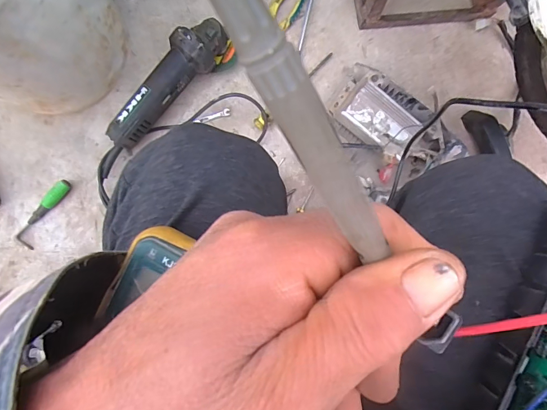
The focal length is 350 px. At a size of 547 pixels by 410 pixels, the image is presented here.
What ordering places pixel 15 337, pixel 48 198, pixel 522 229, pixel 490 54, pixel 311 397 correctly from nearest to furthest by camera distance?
pixel 311 397 → pixel 15 337 → pixel 522 229 → pixel 48 198 → pixel 490 54

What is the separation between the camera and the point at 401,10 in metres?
0.708

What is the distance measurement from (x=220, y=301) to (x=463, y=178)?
215 millimetres

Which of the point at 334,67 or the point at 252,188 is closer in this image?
the point at 252,188

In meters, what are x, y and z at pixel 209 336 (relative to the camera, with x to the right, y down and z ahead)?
(-0.016, 0.034, 0.090)

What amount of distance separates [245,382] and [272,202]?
0.182m

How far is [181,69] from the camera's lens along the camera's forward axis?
1.890 feet

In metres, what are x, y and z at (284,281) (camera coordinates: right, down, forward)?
(0.003, 0.021, 0.097)

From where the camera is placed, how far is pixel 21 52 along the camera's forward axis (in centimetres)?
42.0

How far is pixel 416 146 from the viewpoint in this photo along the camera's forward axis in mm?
635

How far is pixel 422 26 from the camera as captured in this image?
0.691m

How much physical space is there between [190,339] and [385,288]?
54 millimetres

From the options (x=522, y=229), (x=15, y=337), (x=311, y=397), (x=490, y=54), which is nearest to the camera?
(x=311, y=397)

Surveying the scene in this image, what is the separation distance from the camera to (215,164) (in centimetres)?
24.6

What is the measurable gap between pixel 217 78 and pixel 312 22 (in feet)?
0.710

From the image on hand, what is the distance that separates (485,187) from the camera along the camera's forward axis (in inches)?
9.32

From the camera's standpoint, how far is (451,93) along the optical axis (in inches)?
27.28

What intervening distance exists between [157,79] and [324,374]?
58.5 centimetres

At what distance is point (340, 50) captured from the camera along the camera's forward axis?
67.8 cm

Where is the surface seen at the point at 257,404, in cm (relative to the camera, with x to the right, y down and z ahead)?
(-0.4, 4.9, 8.7)

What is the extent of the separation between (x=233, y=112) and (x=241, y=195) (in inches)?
17.69

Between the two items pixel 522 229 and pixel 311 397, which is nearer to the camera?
pixel 311 397

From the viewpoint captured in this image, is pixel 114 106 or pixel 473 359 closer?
pixel 473 359
